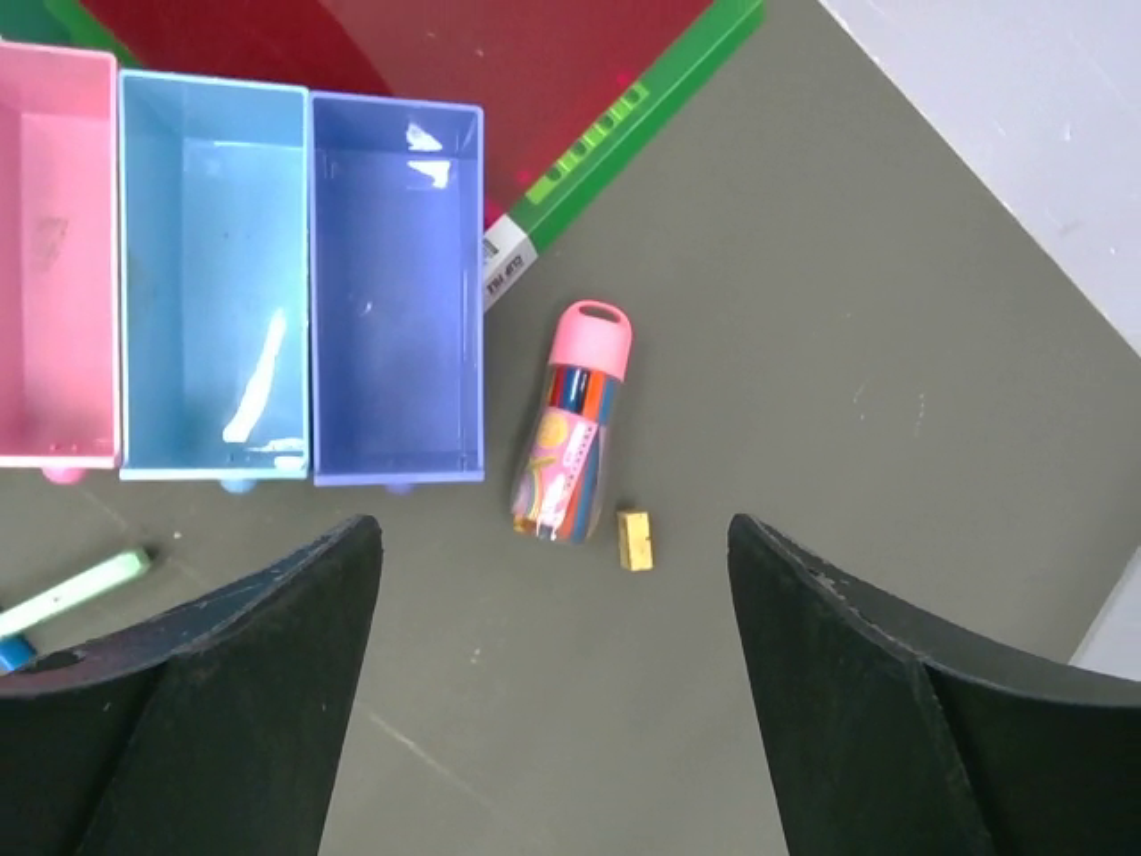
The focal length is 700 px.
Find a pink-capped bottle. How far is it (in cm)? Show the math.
Position in the image: (557, 500)
Opposite edges: (539, 412), (608, 430)
Span in the image = √((608 − 539)² + (430 − 412)²) = 71 px
Real span ≈ 3.8 cm
Distance = focal length × real span / span in the image = 700 × 3.8 / 71 = 37.5 cm
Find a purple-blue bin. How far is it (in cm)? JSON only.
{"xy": [398, 164], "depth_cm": 36.4}
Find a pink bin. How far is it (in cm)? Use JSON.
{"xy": [57, 93], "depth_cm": 30.3}
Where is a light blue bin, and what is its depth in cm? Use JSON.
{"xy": [216, 152], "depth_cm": 34.1}
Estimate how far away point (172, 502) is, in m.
0.358
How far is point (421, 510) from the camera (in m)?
0.388
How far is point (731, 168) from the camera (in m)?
0.439
